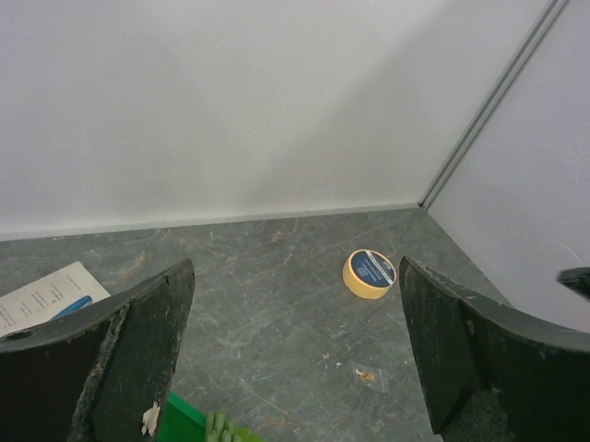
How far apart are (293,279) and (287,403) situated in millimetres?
234

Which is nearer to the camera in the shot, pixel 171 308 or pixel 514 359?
pixel 514 359

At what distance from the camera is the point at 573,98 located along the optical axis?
29.20 inches

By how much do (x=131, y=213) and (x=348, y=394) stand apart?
500 millimetres

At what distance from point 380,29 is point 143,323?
2.219ft

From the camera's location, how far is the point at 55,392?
67 mm

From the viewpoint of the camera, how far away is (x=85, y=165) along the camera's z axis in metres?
0.58

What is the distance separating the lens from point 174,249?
2.188 ft

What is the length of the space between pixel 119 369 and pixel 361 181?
0.86 m

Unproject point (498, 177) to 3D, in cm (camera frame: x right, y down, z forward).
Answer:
(48.9, -11.1, 89.0)

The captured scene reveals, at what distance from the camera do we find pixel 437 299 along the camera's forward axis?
4.25 inches

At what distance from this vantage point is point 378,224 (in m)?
0.92

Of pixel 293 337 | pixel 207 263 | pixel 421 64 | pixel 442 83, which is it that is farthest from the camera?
pixel 442 83

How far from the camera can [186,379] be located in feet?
1.66

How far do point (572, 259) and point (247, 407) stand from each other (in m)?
0.72

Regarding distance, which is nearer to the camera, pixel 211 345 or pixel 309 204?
pixel 211 345

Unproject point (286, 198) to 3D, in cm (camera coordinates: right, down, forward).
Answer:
(-3.3, -5.4, 83.1)

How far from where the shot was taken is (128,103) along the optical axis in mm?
545

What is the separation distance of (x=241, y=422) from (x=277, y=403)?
0.188 ft

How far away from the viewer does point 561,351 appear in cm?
6.0

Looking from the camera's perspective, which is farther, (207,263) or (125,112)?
(207,263)

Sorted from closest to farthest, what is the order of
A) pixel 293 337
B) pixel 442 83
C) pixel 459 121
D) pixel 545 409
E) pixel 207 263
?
pixel 545 409 < pixel 293 337 < pixel 207 263 < pixel 442 83 < pixel 459 121

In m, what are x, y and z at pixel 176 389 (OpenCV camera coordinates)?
(-0.170, 0.229, 0.491)
